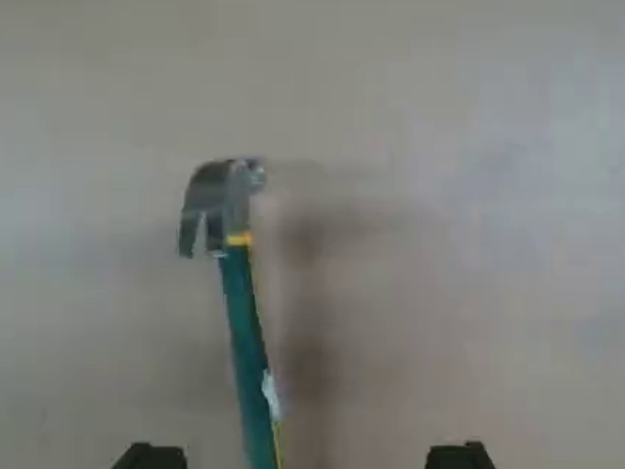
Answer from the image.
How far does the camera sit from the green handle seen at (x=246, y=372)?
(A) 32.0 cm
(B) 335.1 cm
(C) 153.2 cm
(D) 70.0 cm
A

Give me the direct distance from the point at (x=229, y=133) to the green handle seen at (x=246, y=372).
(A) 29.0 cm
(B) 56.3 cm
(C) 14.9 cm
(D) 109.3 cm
C

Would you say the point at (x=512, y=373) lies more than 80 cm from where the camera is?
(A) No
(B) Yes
A

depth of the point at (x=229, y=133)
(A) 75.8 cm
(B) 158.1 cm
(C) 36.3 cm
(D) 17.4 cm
C

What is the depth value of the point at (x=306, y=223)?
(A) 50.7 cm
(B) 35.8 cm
B

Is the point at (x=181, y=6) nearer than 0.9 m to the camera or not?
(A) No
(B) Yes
B

